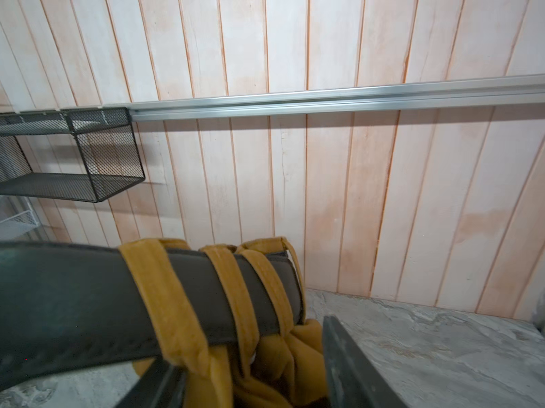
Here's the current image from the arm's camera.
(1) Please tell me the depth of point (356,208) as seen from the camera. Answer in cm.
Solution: 42.6 cm
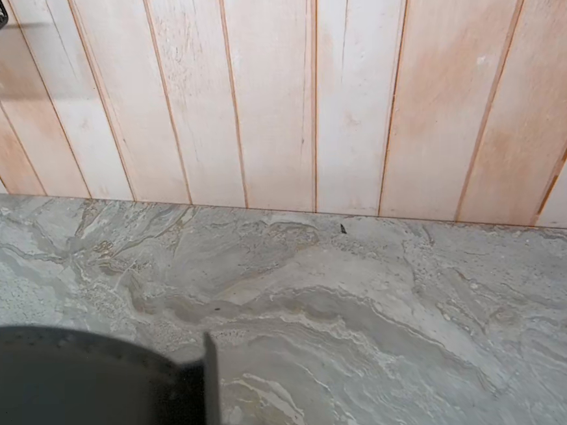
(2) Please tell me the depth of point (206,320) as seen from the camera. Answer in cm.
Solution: 42.2 cm
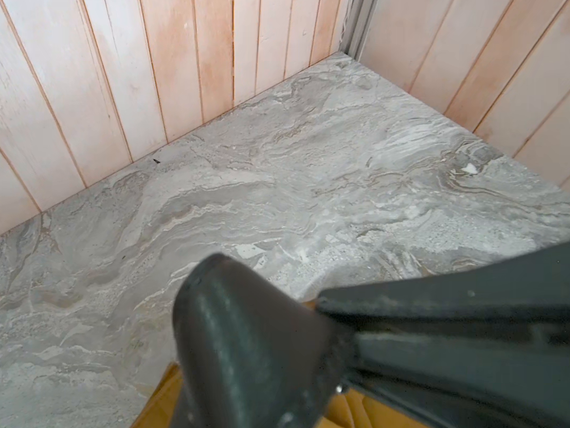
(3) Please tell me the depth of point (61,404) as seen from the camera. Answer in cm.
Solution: 33.5 cm
